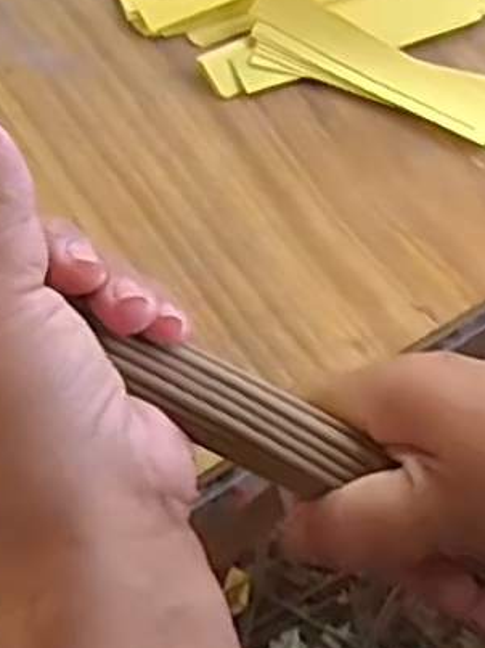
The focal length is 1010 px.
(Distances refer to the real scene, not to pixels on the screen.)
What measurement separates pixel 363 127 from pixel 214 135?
6.4 cm

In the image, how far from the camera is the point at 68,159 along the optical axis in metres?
0.416

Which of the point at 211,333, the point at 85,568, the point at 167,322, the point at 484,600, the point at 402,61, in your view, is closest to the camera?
the point at 85,568

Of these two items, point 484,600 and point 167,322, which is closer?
point 167,322

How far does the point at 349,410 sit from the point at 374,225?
0.144 meters

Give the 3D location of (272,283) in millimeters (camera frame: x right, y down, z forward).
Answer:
(12, -16, 394)

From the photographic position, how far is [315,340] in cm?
38.4

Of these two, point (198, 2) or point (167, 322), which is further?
point (198, 2)

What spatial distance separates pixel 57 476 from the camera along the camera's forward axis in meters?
0.228

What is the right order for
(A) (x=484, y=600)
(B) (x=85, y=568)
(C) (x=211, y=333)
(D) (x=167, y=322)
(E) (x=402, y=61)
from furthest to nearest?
1. (E) (x=402, y=61)
2. (C) (x=211, y=333)
3. (A) (x=484, y=600)
4. (D) (x=167, y=322)
5. (B) (x=85, y=568)

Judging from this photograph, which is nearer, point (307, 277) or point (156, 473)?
point (156, 473)

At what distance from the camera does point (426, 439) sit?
26.7 centimetres

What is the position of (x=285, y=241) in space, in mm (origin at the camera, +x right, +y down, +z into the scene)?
(17, -33, 401)

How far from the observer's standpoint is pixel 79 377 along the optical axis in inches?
9.29

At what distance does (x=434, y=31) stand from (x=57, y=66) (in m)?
0.168

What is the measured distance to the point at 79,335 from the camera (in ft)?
0.789

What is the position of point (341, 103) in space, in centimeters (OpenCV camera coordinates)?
(4.3, -9.5, 43.0)

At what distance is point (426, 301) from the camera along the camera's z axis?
0.392 metres

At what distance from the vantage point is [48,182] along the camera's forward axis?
0.412 metres

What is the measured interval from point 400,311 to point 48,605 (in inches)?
8.01

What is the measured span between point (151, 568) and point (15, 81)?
261mm

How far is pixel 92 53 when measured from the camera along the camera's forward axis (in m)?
0.441

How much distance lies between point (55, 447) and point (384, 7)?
29.9 cm
